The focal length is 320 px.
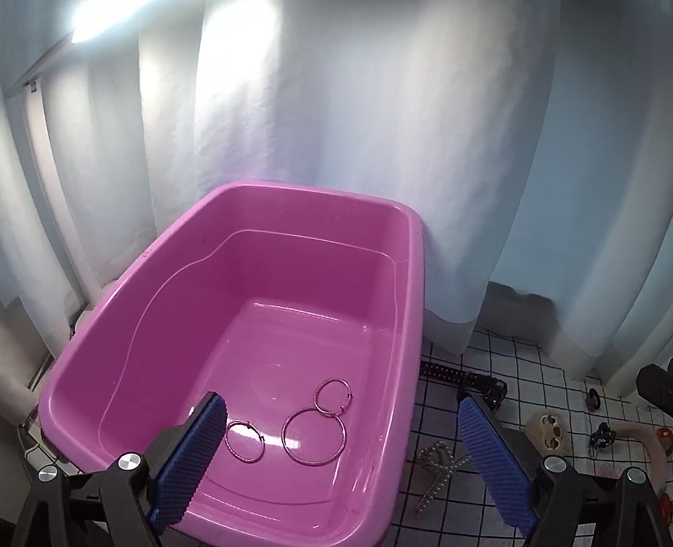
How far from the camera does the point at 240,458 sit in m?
0.30

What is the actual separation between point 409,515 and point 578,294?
1.178 ft

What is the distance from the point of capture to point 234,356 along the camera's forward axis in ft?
1.33

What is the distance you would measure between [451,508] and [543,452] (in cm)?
13.0

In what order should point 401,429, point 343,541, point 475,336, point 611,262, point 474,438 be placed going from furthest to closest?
1. point 475,336
2. point 611,262
3. point 401,429
4. point 343,541
5. point 474,438

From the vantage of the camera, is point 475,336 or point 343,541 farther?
point 475,336

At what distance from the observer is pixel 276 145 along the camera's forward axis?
35.7 cm

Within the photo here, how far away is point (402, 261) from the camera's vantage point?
0.32m

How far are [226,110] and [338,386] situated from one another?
35.7cm

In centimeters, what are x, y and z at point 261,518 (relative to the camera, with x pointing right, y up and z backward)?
(-7.9, -24.4, -25.1)

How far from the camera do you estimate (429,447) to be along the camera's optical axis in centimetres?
32.0

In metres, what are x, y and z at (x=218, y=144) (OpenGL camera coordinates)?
(-0.141, 0.158, -0.350)

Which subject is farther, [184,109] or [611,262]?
[184,109]

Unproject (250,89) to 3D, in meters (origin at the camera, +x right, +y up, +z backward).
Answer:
(-0.093, 0.203, -0.304)

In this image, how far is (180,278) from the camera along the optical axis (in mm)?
323

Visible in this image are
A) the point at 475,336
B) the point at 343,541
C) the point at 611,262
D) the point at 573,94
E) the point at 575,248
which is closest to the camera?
the point at 343,541

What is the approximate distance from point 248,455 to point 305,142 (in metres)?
0.37

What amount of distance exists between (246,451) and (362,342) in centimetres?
21.4

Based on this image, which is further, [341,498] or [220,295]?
[220,295]

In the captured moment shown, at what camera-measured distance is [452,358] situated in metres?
0.43

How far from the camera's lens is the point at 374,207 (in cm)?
36.9

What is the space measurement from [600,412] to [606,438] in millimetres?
76

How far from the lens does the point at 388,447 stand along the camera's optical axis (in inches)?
6.02
